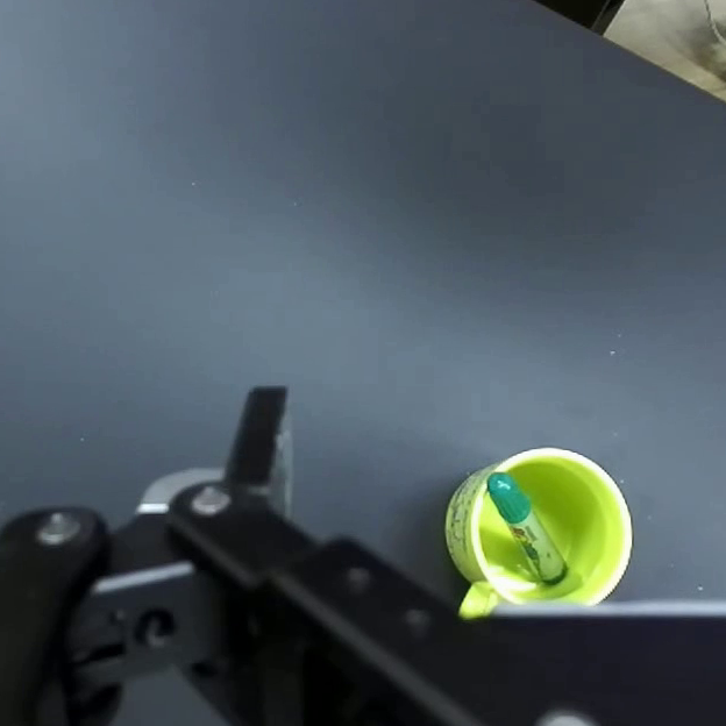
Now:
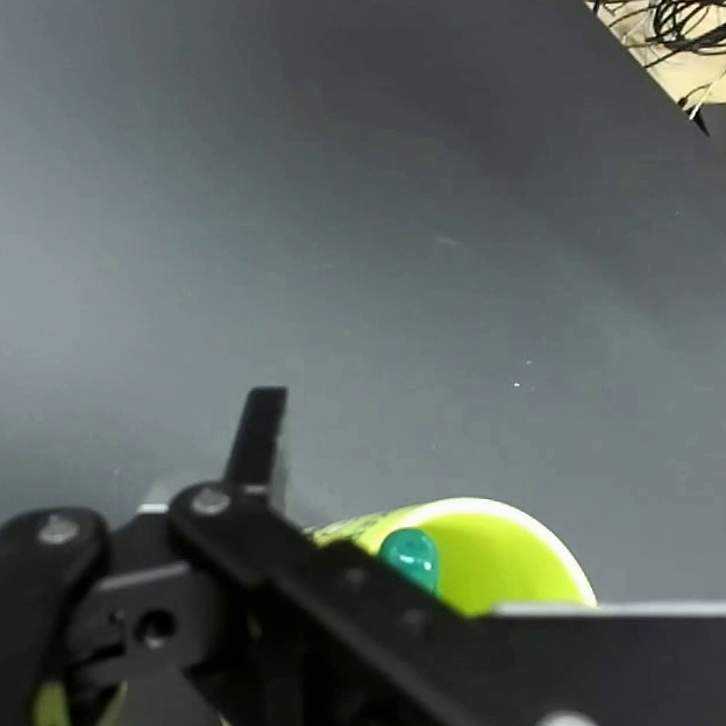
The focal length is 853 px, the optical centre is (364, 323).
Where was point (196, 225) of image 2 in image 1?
[393, 313]
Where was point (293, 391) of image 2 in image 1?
[467, 393]
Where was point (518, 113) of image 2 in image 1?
[588, 165]
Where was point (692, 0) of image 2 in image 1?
out of view
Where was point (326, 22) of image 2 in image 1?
[444, 158]
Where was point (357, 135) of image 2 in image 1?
[478, 224]
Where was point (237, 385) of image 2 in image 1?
[435, 397]
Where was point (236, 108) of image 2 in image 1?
[401, 236]
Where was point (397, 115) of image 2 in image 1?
[501, 201]
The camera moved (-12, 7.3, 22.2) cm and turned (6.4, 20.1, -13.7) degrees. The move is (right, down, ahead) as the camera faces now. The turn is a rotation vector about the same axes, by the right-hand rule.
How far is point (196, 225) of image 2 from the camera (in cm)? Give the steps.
Same point in image 1: (393, 313)
Lens distortion: small
Corrected for the turn = (393, 313) rotated by (-6.4, -20.1, 13.7) degrees = (76, 381)
Disparity in y = 381 - 225 = 156 px
Pixels from centre = 381 - 323 = 58 px
Depth = (focal length * move down - pixels from centre * move ahead) / disparity = (853 * 7.3 - 58 * 22.2) / 156 = (6226.9 - 1287.6) / 156 = 4939.3 / 156 = 31.7 cm
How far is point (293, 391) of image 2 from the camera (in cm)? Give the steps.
Same point in image 1: (467, 393)
Lens distortion: small
Corrected for the turn = (467, 393) rotated by (-6.4, -20.1, 13.7) degrees = (133, 480)
Disparity in x = 133 - 293 = -160 px
Pixels from centre = 133 - 364 = -231 px
Depth = (focal length * move right - pixels from centre * move ahead) / disparity = (853 * (-12) - (-231) * 22.2) / (-160) = (-10236 - (-5128.2)) / (-160) = -5107.8 / (-160) = 31.9 cm
